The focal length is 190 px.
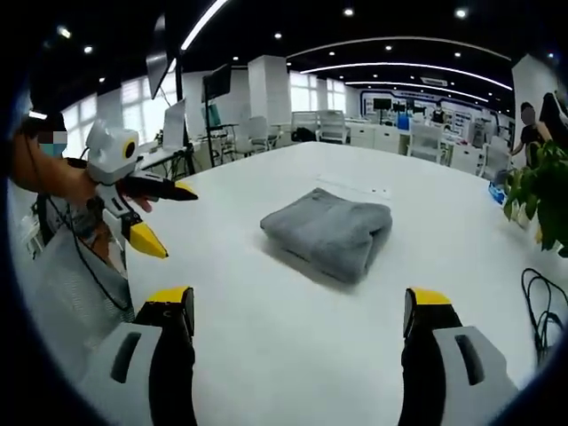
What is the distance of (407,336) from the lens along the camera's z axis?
6.1 centimetres

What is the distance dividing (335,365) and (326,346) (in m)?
0.03

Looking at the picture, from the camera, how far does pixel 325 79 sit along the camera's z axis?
5.54 m

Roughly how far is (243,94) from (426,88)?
613.5 centimetres

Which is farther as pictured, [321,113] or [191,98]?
[191,98]

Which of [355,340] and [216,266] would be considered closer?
[355,340]

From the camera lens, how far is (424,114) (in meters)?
4.02

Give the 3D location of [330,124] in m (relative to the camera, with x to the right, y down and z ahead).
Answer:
(0.618, -1.365, 2.798)

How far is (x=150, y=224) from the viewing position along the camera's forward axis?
40.7 cm

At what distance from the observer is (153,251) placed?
0.469ft

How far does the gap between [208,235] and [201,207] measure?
0.15m

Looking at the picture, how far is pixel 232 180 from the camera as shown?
2.131ft

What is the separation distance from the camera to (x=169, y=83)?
292.7 centimetres

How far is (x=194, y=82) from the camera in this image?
10.952 feet

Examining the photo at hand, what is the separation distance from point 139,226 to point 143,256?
9.22 inches

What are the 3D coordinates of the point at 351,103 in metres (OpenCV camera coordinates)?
(2.237, -3.969, 6.031)

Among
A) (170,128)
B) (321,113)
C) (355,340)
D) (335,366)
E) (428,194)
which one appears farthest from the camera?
(321,113)
